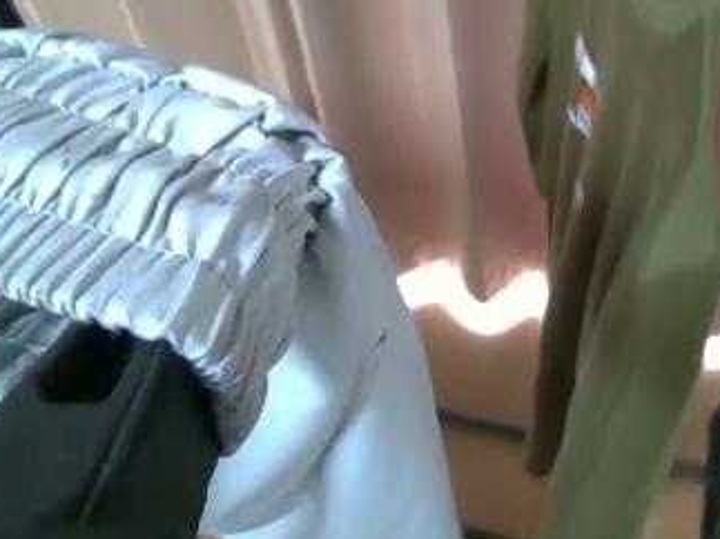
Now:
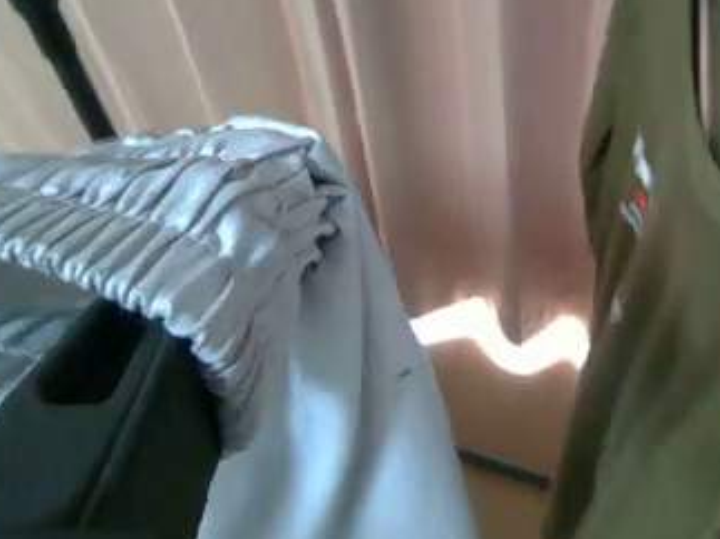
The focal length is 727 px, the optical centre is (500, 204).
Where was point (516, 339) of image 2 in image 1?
[481, 297]
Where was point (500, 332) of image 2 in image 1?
[465, 292]
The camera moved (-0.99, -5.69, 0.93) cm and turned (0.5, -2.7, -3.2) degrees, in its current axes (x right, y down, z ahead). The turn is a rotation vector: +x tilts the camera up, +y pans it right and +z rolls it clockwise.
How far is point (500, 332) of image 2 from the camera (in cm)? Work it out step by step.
Match in image 1: (465, 292)
Lens distortion: small
With the camera's turn undone = (465, 292) rotated by (-0.5, 2.7, 3.2) degrees = (494, 297)
Parallax in y = 297 - 332 = -35 px
Pixels from centre = 297 - 204 = 93 px
Depth = (focal length · move down - pixels from centre · move ahead) / parallax = (727 · (-5.69) - 93 · 0.93) / (-35) = (-4136.63 - 86.49) / (-35) = -4223.12 / (-35) = 120.7 cm
